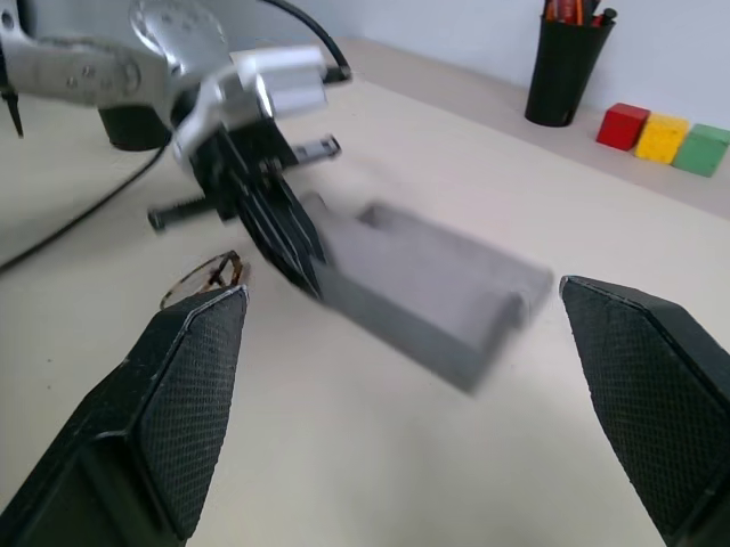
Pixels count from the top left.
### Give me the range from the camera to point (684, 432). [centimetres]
Looks like 6.3cm.

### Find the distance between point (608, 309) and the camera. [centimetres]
About 8.2cm from the camera.

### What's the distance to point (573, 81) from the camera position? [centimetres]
About 53.2cm from the camera.

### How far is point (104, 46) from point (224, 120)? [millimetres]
roughly 81mm

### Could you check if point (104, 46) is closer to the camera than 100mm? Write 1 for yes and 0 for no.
0

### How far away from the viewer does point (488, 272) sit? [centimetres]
32.7cm from the camera.

